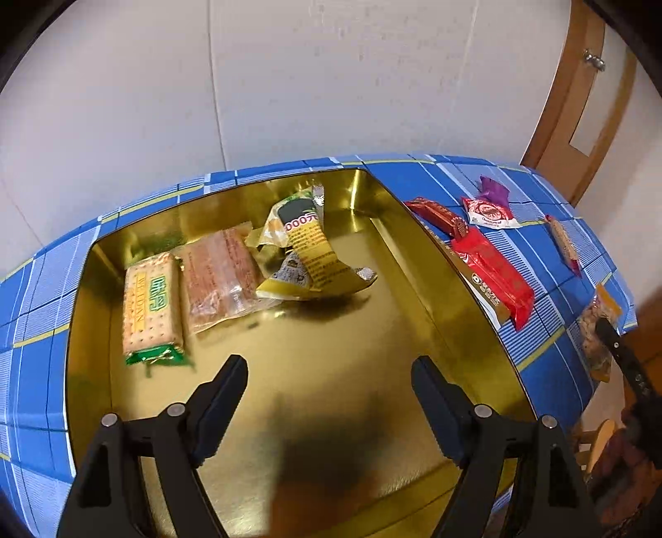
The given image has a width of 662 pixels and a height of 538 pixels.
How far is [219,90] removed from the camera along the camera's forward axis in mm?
222

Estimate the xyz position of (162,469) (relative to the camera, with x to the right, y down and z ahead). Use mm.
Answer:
(-43, 48, 43)

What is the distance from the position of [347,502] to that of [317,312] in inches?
5.46

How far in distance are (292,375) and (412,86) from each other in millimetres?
428

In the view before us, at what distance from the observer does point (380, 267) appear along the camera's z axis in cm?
21.7

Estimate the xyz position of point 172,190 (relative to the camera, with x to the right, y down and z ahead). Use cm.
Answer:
(-20.0, -12.4, 26.7)

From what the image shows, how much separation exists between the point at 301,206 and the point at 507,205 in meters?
0.301

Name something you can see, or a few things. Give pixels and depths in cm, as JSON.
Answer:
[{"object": "pink wafer pack", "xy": [219, 279], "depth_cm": 17.8}, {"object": "crumpled yellow packet", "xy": [308, 253], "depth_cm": 17.1}, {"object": "green-ended cracker pack", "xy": [151, 304], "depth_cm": 16.2}, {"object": "gold tin", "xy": [418, 331], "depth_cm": 18.6}]

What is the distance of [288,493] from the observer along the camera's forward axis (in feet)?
0.385

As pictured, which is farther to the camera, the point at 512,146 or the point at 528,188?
the point at 512,146

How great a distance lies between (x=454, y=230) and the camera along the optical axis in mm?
237

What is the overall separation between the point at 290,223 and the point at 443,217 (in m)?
0.167

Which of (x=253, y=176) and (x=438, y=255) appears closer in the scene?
(x=438, y=255)

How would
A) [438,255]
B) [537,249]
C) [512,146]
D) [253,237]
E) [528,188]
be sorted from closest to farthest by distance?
[438,255] < [253,237] < [537,249] < [528,188] < [512,146]

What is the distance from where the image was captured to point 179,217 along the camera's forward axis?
7.53 inches

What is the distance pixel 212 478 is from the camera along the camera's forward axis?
11.6 cm

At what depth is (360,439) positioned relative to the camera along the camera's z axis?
0.461 feet

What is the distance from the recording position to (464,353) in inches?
6.29
